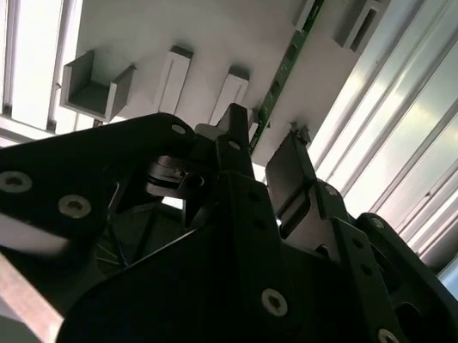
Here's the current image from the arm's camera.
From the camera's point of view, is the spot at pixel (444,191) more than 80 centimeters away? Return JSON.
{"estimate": false}
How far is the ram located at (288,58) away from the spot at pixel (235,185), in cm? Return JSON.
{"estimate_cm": 18.9}
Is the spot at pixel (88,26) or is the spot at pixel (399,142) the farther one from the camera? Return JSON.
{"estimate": "spot at pixel (399,142)"}
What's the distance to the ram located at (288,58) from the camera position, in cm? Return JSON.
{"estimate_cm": 25.1}
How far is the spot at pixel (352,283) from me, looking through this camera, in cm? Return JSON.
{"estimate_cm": 7.8}
